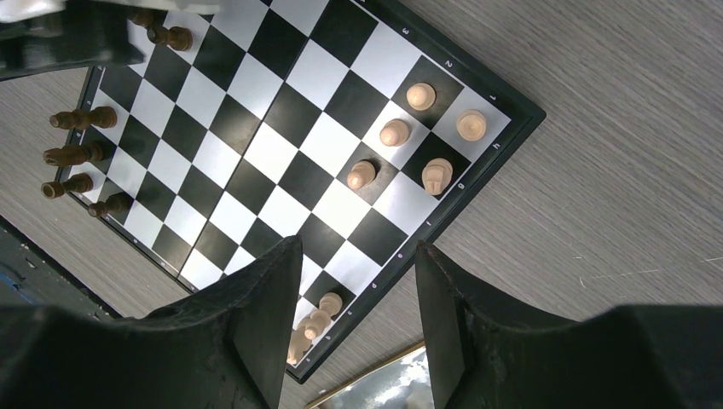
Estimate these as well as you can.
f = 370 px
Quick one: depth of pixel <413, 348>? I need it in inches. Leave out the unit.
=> 11.5
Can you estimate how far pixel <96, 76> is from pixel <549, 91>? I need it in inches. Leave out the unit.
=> 12.7
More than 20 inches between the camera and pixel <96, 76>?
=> No
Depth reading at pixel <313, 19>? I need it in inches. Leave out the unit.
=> 8.9
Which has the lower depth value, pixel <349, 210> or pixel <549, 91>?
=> pixel <549, 91>
